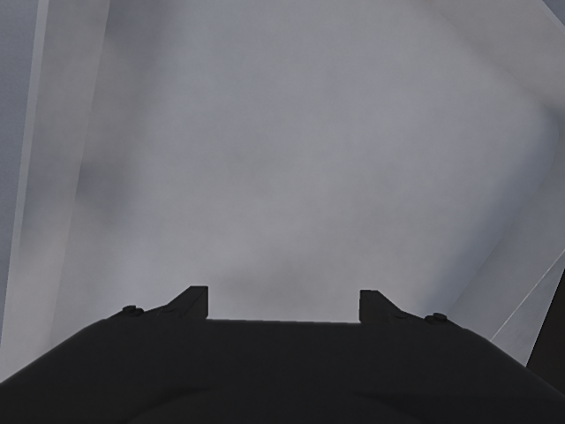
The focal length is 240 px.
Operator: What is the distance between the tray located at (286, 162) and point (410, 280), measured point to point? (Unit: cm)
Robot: Close to 15.2cm.
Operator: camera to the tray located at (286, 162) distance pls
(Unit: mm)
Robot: Maybe 142mm.
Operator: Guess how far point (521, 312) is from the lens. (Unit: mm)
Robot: It's 276mm away.
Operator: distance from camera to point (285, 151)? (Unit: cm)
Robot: The camera is 14.0cm from point (285, 151).
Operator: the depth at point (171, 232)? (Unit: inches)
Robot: I'd estimate 5.6in.
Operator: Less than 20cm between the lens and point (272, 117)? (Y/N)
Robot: Y
